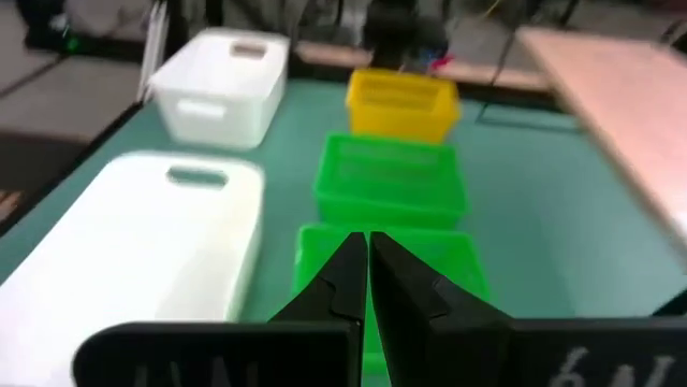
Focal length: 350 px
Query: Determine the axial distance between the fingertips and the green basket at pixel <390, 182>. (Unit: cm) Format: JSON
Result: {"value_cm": 31.4}
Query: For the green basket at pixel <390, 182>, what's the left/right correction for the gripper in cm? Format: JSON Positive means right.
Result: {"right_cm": 4.9}
